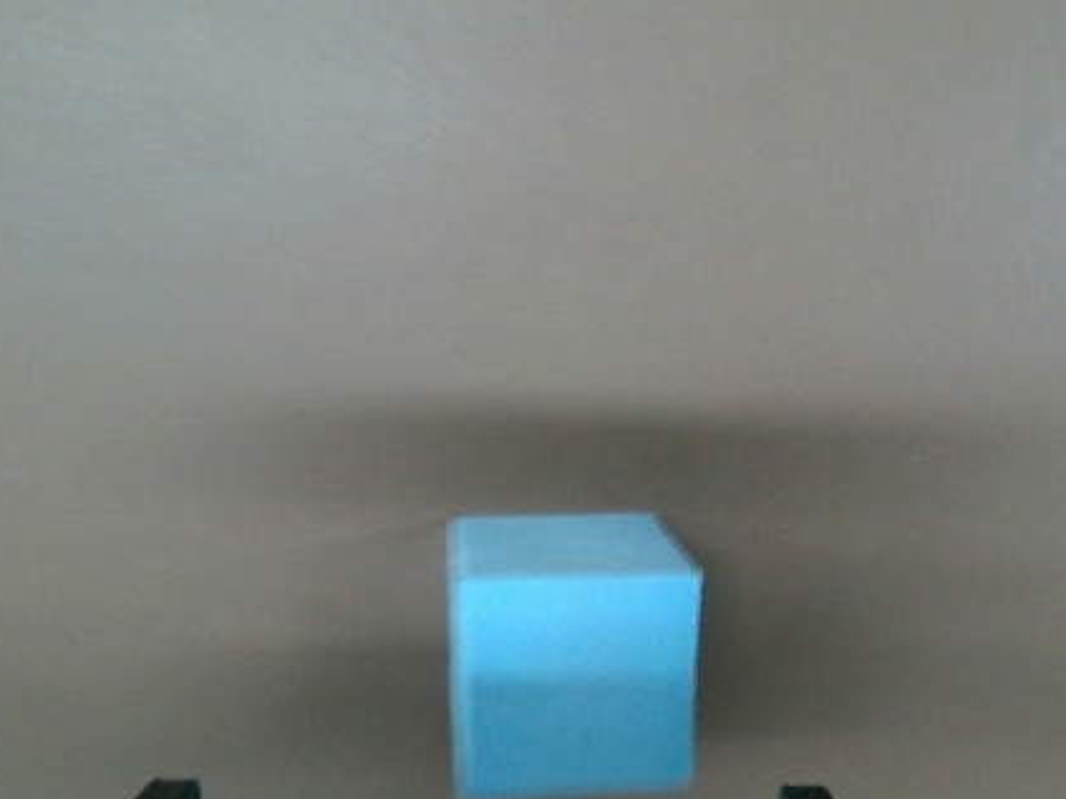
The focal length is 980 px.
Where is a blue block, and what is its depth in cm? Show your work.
Pixel: (573, 606)
Edges: (453, 659), (697, 654)
Apparent span = √((697 − 453)² + (659 − 654)²) = 244 px
Real span ≈ 5.7 cm
Distance = focal length × real span / apparent span = 980 × 5.7 / 244 = 22.9 cm
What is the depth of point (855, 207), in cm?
28.6
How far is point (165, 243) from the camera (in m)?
0.263
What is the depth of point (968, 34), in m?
0.279
